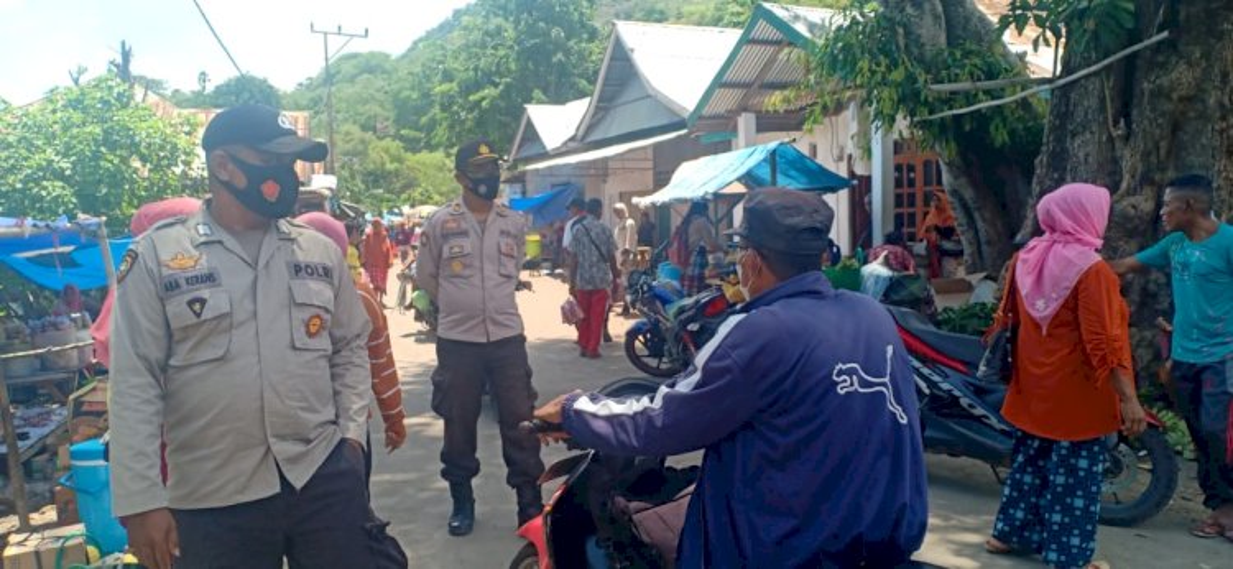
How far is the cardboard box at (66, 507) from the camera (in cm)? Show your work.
Endpoints: (60, 485), (67, 524)
Physical size: about 21.3 cm
Size in the image = sqrt((67 - 60)^2 + (524 - 485)^2) = 40 px
Focal length: about 930 px
Depth = focal length * physical size / size in the image = 930 * 21.3 / 40 = 495.2 cm
